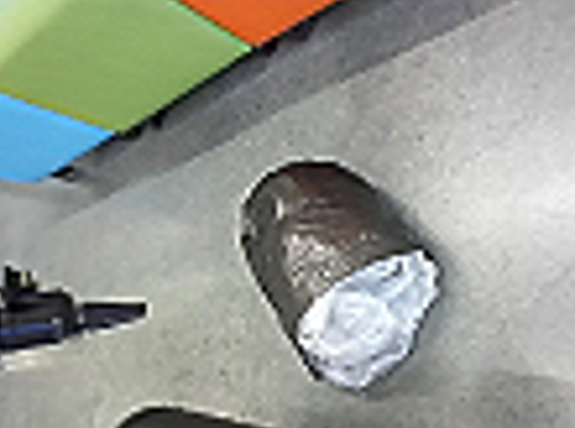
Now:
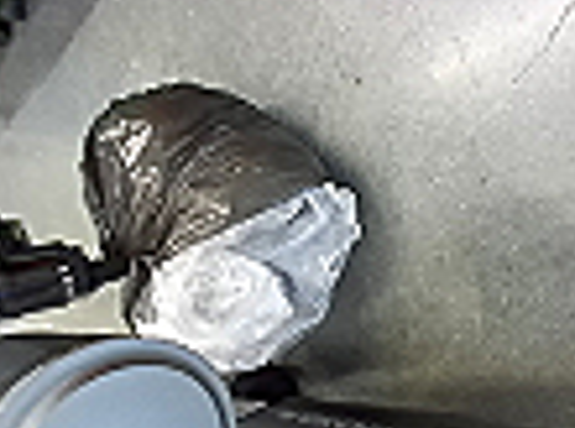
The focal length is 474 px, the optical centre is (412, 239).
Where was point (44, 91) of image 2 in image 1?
[155, 183]
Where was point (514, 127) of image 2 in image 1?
[534, 319]
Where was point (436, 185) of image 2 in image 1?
[473, 342]
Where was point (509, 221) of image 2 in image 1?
[521, 381]
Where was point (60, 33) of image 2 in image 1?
[188, 148]
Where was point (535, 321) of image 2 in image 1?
out of view
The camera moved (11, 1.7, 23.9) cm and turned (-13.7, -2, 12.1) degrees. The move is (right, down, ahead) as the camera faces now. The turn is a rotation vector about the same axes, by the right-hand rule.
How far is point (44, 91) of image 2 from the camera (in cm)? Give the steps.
Match in image 1: (155, 183)
Lens distortion: small
Corrected for the turn = (155, 183) rotated by (13.7, 2, -12.1) degrees = (147, 122)
Disparity in x = 147 - 44 = 103 px
Pixels from centre = 147 - 412 = -265 px
Depth = (focal length * move right - pixels from centre * move ahead) / disparity = (474 * 11 - (-265) * 23.9) / 103 = (5214 - (-6333.5)) / 103 = 11547.5 / 103 = 112.1 cm
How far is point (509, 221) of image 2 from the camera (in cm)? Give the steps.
Match in image 1: (521, 381)
Lens distortion: small
Corrected for the turn = (521, 381) rotated by (13.7, 2, -12.1) degrees = (549, 239)
Disparity in x = 549 - 509 = 40 px
Pixels from centre = 549 - 412 = 137 px
Depth = (focal length * move right - pixels from centre * move ahead) / disparity = (474 * 11 - 137 * 23.9) / 40 = (5214 - 3274.3) / 40 = 1939.7 / 40 = 48.5 cm
